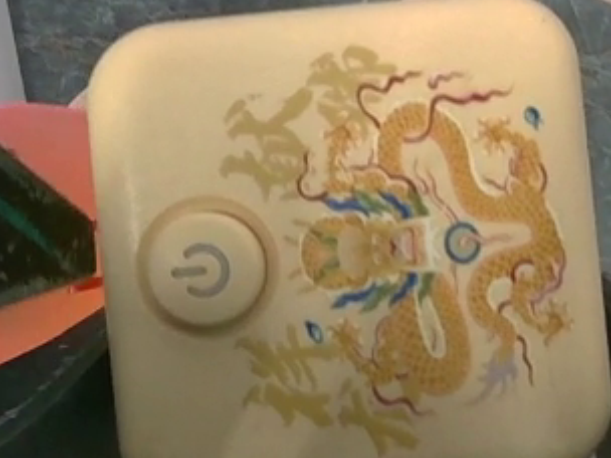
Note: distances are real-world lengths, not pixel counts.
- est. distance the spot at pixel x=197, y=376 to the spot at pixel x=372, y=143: 32 mm
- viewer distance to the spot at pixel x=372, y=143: 95 mm
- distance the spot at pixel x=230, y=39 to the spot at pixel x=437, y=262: 34 mm
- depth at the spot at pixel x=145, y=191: 98 mm
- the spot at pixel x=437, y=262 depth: 95 mm
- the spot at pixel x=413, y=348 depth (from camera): 95 mm
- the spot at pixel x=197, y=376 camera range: 98 mm
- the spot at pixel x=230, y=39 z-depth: 98 mm
